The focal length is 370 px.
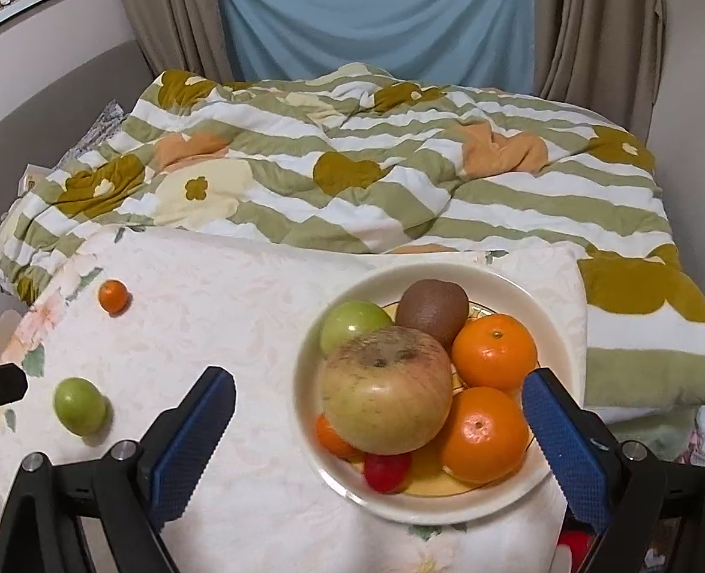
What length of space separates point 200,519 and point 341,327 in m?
0.180

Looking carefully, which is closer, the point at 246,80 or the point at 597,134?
the point at 597,134

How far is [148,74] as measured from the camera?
1.373 m

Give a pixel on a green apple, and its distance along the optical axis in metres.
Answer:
(354, 321), 0.243 metres

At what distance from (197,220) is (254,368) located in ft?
1.941

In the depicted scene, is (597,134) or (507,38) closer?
(597,134)

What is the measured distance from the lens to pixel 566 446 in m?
0.075

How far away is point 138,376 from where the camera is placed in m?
0.302

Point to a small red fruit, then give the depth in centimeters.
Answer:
(387,471), 19.8 centimeters

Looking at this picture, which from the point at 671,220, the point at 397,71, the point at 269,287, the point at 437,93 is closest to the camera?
the point at 269,287

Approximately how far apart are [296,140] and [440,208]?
16.69 inches

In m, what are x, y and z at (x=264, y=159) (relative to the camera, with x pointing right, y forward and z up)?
(-0.218, 0.850, 0.308)

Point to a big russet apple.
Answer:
(387, 390)

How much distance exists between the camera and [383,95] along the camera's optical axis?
3.341 feet

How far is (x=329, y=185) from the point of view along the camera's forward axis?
0.736 metres

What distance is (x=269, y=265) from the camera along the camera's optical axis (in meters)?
0.371

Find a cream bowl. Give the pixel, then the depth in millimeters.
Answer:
(547, 348), 239 millimeters

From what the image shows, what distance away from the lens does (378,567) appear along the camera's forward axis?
0.597 ft

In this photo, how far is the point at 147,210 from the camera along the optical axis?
81.8 centimetres

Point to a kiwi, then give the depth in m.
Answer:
[432,306], 0.253 m

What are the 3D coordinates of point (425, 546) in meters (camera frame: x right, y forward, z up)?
(0.043, 0.187, -0.164)

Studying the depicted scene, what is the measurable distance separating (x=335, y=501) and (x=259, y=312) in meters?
0.182
